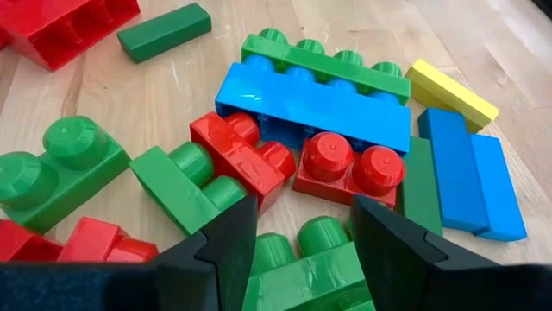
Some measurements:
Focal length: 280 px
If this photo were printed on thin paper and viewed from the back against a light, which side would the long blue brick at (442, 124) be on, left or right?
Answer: Left
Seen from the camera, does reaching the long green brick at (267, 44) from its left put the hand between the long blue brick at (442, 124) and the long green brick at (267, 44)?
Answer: No
